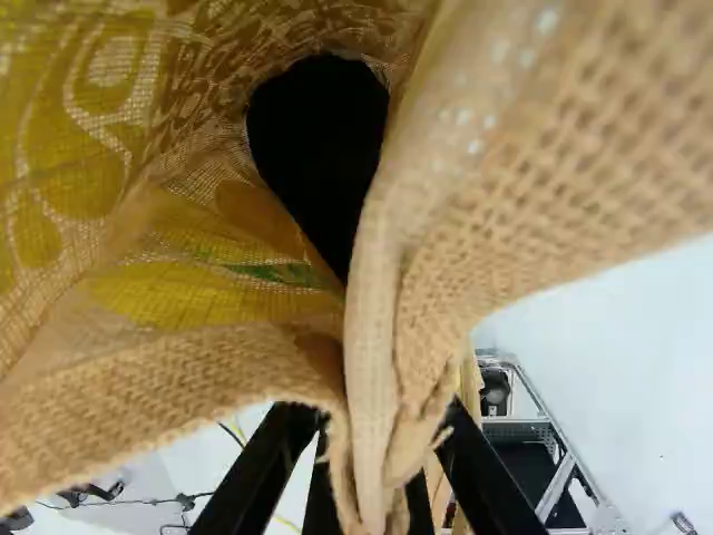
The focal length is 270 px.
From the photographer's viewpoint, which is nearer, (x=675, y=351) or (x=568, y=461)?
(x=568, y=461)

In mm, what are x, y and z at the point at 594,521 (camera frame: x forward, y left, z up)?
(435, -382, -407)

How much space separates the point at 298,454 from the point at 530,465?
0.685m

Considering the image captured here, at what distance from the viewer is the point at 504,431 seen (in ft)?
2.113

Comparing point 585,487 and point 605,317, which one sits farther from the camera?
point 605,317

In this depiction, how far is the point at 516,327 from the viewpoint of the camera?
0.905m

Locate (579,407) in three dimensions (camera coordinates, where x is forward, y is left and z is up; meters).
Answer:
(0.982, -0.785, -0.471)

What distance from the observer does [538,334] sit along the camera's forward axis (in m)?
0.905

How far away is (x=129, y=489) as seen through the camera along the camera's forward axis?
1446 millimetres

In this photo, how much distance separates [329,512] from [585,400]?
1.257 metres

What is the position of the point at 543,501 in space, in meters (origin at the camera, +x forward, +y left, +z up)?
(0.479, -0.319, -0.403)

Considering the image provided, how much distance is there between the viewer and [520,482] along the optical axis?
1.786 feet

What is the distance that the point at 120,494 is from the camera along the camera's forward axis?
1464 mm

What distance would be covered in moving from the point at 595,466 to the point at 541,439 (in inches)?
29.46

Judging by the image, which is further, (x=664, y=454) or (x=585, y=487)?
(x=664, y=454)

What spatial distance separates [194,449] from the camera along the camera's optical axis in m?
1.301

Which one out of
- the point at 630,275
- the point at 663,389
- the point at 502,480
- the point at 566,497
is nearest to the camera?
the point at 502,480

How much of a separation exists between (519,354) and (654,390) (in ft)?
1.671

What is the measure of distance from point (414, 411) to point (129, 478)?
2.175 meters

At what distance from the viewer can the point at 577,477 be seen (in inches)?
20.55

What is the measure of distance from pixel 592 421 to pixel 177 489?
6.532ft

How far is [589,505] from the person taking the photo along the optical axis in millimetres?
466

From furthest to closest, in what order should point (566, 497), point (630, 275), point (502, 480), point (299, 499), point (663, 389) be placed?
point (299, 499), point (663, 389), point (630, 275), point (566, 497), point (502, 480)
